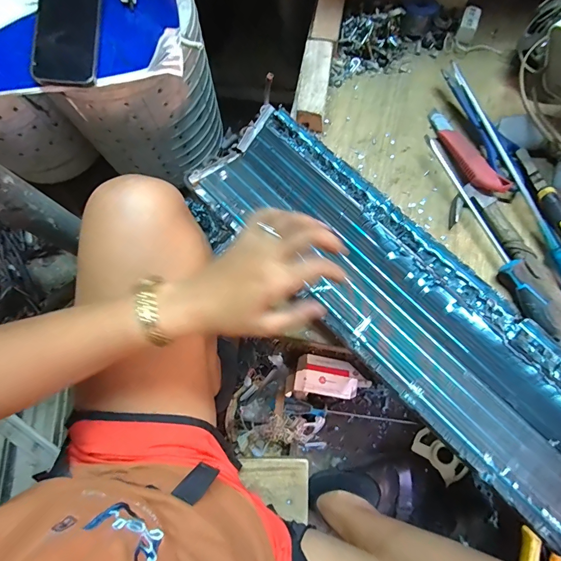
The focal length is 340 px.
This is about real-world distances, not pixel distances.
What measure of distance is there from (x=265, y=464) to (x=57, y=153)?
769 millimetres

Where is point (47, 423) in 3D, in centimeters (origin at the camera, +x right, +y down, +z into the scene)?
(-46.1, 28.5, 69.8)

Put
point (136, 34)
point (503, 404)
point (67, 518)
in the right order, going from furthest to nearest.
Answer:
point (136, 34), point (503, 404), point (67, 518)

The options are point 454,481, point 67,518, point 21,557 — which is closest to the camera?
point 21,557

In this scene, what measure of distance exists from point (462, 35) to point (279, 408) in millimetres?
703

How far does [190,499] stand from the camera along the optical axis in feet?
1.089

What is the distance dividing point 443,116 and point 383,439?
1.972ft

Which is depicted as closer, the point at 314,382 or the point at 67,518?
the point at 67,518

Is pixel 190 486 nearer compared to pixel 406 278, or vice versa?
pixel 190 486

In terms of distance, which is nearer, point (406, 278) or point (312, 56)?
point (406, 278)

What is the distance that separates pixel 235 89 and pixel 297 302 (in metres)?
0.787

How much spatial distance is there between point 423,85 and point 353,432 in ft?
2.116

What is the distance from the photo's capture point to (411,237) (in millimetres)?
398

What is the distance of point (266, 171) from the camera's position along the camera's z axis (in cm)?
45.3

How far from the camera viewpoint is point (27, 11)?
1.627 ft

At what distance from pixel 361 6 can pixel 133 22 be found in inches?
13.63

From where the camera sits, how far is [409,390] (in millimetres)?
369

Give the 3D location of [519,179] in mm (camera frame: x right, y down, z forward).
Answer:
(315, -132, 435)

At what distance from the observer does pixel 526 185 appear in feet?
1.420

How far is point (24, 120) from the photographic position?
66.0cm

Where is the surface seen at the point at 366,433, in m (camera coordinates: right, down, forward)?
(0.180, 0.319, 0.700)

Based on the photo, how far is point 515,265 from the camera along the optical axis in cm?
40.0

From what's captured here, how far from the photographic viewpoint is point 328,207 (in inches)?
16.92
